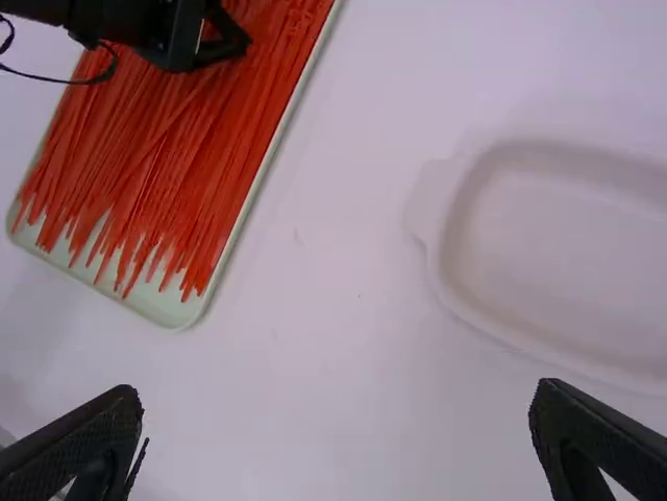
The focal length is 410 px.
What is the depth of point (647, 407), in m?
0.267
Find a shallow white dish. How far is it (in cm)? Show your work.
Location: (551, 252)
Opposite edges: (534, 138), (534, 355)
Apparent size = 355 - 138 = 217 px
Actual size ~ 14.7 cm
Distance = focal length * actual size / apparent size = 410 * 14.7 / 217 = 27.8 cm
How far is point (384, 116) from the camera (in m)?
0.349
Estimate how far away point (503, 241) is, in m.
0.306
